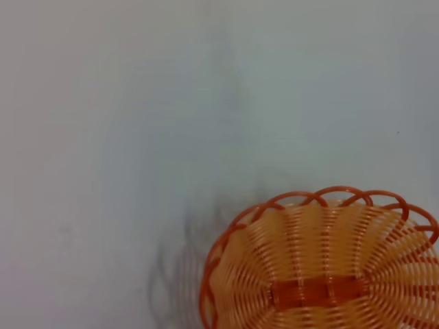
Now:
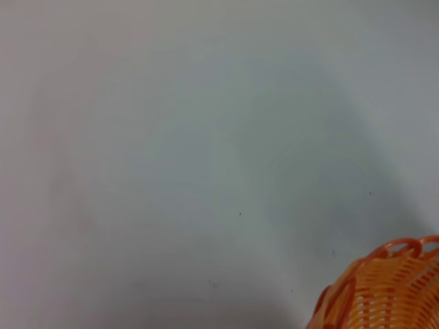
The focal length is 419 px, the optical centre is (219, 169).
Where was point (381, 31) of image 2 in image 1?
out of view
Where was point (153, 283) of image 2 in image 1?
[302, 174]
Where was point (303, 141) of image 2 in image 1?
out of view
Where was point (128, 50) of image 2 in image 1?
out of view
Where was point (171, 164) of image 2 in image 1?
[339, 56]
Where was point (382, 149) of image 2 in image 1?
out of view
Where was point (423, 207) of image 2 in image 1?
out of view
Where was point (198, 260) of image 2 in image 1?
[352, 163]
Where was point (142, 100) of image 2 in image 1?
out of view
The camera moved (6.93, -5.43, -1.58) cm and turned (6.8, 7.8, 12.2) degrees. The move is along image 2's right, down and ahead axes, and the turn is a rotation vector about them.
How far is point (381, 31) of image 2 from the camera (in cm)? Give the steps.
In image 1: out of view, so can't triangulate
Estimated depth ≈ 43.5 cm
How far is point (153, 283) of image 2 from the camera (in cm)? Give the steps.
In image 1: (302, 174)
Lens distortion: small
With the camera's turn undone = (302, 174) rotated by (-6.8, -7.8, -12.2) degrees = (249, 212)
Shift in x = 249 - 153 = 96 px
Pixels from centre = 249 - 219 = 30 px
Depth = (focal length × move right - pixels from centre × move ahead) / shift = (419 × 6.93 - 30 × (-1.58)) / 96 = (2903.67 - (-47.4)) / 96 = 2951.07 / 96 = 30.7 cm
